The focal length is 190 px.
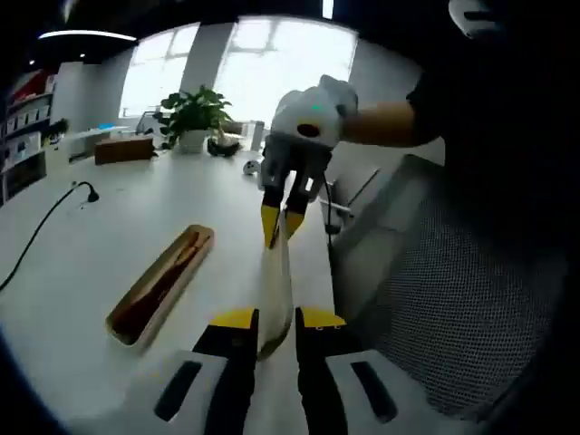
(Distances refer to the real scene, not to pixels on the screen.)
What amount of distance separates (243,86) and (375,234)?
106.90 inches

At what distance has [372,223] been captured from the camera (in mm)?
333

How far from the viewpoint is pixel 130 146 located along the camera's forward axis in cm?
59.9

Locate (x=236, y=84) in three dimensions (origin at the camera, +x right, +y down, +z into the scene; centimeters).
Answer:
(-65.3, -188.9, 214.7)

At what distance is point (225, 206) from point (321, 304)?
321 millimetres

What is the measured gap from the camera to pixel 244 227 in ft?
1.290

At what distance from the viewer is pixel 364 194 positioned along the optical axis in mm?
1132

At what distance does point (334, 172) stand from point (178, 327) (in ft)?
5.847

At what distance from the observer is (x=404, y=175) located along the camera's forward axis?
293 millimetres

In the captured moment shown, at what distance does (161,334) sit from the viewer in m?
0.154

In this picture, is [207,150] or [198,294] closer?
[198,294]

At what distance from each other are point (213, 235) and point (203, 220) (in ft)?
0.291

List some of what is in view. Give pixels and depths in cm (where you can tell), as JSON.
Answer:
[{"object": "thin pale wooden panel", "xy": [275, 285]}, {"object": "potted plant", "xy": [195, 113], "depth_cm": 77.4}, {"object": "open wooden cutlery case", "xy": [163, 282], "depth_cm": 20.7}]

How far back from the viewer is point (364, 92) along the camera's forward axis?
1.943 metres

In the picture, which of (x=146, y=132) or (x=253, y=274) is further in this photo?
(x=146, y=132)

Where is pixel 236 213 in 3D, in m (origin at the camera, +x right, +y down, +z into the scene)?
(-0.108, -0.014, 0.436)

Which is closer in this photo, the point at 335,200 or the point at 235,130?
the point at 335,200

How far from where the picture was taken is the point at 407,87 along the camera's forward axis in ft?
5.736
